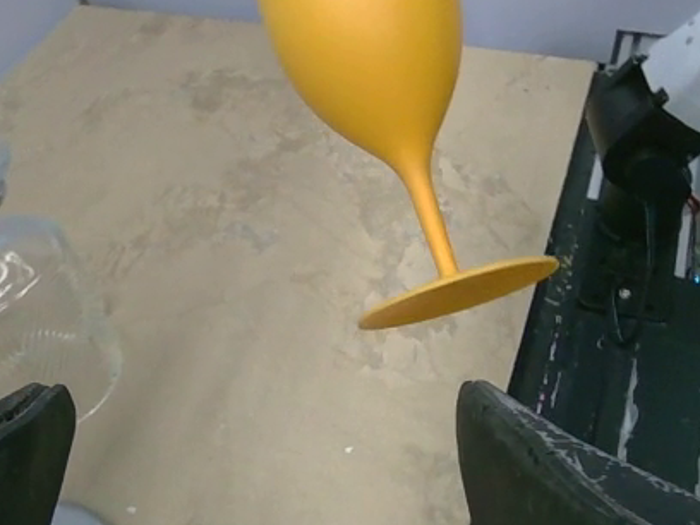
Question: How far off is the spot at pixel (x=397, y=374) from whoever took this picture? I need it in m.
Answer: 0.584 meters

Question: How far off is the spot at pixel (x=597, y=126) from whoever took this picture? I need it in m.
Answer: 0.584 meters

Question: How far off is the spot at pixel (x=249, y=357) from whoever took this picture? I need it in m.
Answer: 0.604 meters

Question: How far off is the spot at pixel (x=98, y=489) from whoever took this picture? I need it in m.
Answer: 0.534 meters

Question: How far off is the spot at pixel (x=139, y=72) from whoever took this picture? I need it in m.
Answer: 0.895 meters

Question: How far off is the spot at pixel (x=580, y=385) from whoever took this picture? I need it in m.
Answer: 0.560 meters

